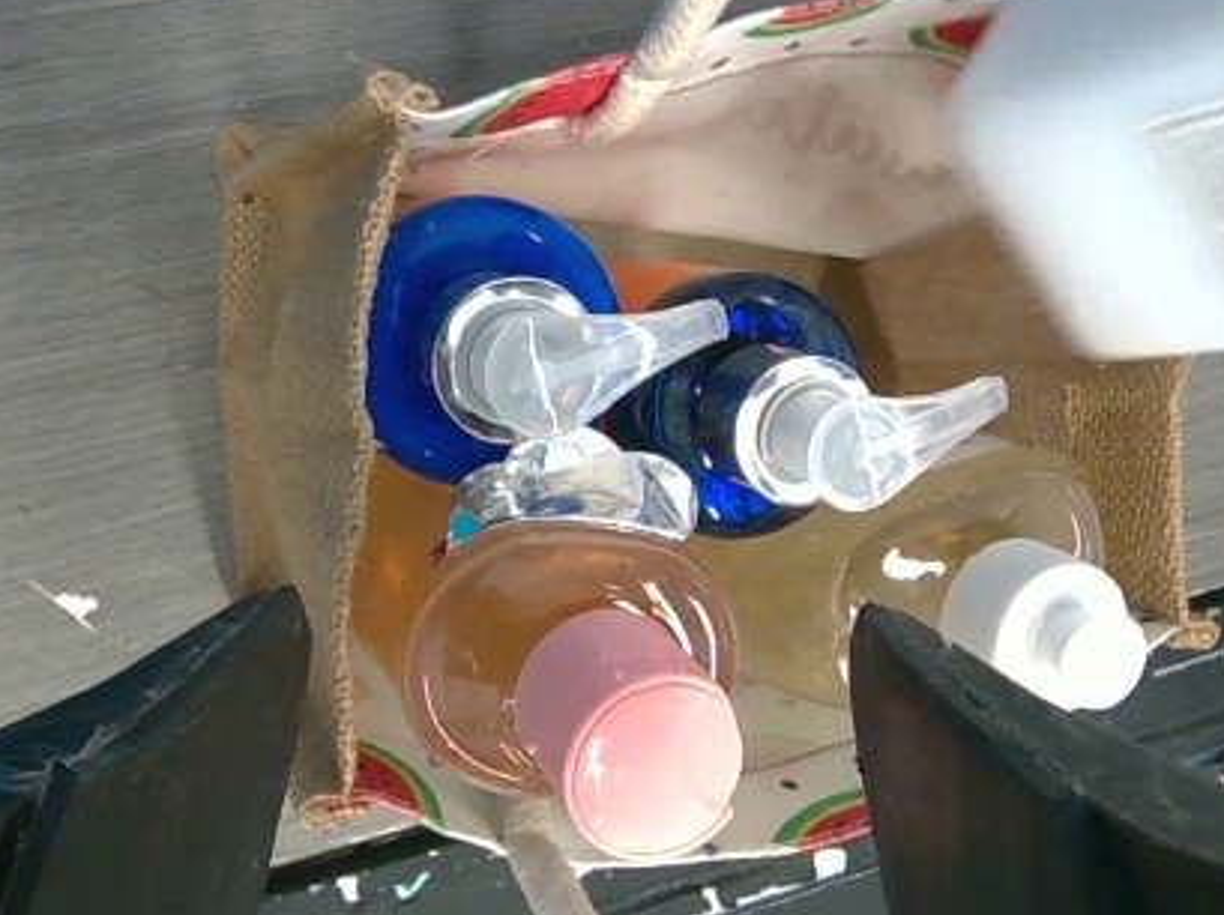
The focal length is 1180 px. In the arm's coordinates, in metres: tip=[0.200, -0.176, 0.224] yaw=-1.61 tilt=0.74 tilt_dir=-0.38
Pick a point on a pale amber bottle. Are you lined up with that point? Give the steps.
Pale amber bottle: pixel (1042, 629)
Where the gripper would land if lowered vertically: (477, 522)
Error right in the image ≈ 0.100 m
Error up in the image ≈ -0.020 m
Image right, in the arm's axes = (cos(yaw), sin(yaw)) = (cos(-1.61), sin(-1.61)) = (-0.039, -0.999)
Image up, in the arm's axes = (-sin(yaw), cos(yaw)) = (0.999, -0.039)
Move = error right × image right + error up × image up = 0.100 × (-0.039, -0.999) + (-0.020) × (0.999, -0.039) = (-0.024, -0.099) m
New position = tip + move = (0.200, -0.176) + (-0.024, -0.099) = (0.176, -0.275) m
Distance to move = √((-0.024)² + (-0.099)²) = 0.102 m
Lined up (within 0.02 m)? 0.102 ≥ 0.02, so no
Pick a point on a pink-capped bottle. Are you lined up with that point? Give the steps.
Pink-capped bottle: pixel (623, 740)
Where the gripper would land if lowered vertically: (477, 522)
Error right in the image ≈ 0.011 m
Error up in the image ≈ -0.023 m
Image right, in the arm's axes = (cos(yaw), sin(yaw)) = (cos(-1.61), sin(-1.61)) = (-0.039, -0.999)
Image up, in the arm's axes = (-sin(yaw), cos(yaw)) = (0.999, -0.039)
Move = error right × image right + error up × image up = 0.011 × (-0.039, -0.999) + (-0.023) × (0.999, -0.039) = (-0.023, -0.010) m
New position = tip + move = (0.200, -0.176) + (-0.023, -0.010) = (0.177, -0.186) m
Distance to move = √((-0.023)² + (-0.010)²) = 0.025 m
Lined up (within 0.02 m)? 0.025 ≥ 0.02, so no
